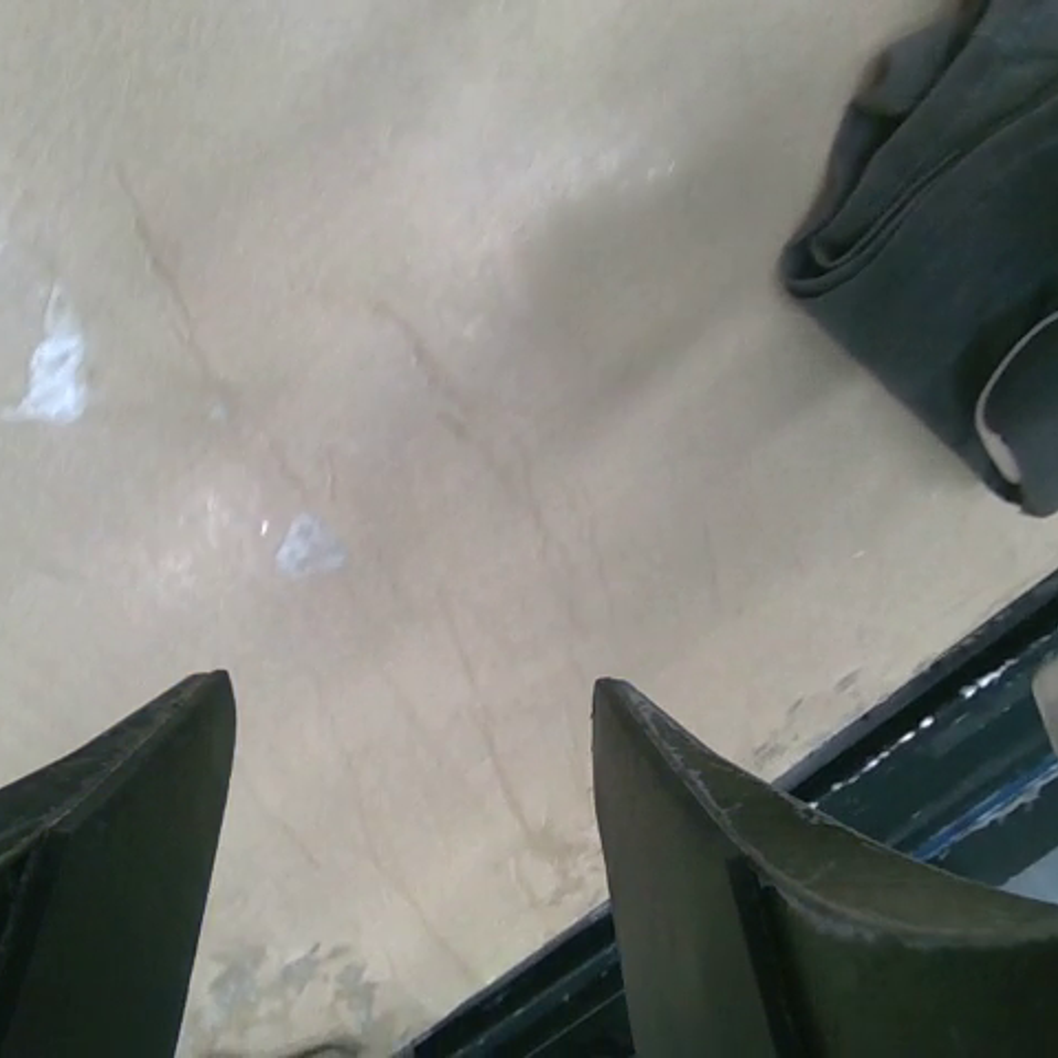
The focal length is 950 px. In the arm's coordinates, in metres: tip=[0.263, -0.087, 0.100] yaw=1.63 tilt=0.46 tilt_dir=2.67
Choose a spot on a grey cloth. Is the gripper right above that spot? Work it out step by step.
Grey cloth: pixel (1019, 159)
Where the gripper would land: (333, 471)
Offset right in the image ≈ 0.167 m
Offset up in the image ≈ 0.071 m
Image right, in the arm's axes = (cos(yaw), sin(yaw)) = (cos(1.63), sin(1.63)) = (-0.059, 0.998)
Image up, in the arm's axes = (-sin(yaw), cos(yaw)) = (-0.998, -0.059)
Move = offset right × image right + offset up × image up = 0.167 × (-0.059, 0.998) + 0.071 × (-0.998, -0.059) = (-0.081, 0.162) m
New position = tip + move = (0.263, -0.087) + (-0.081, 0.162) = (0.182, 0.075) m
Length of the move = √((-0.081)² + 0.162²) = 0.181 m
Lined up (within 0.02 m)? 0.181 ≥ 0.02, so no
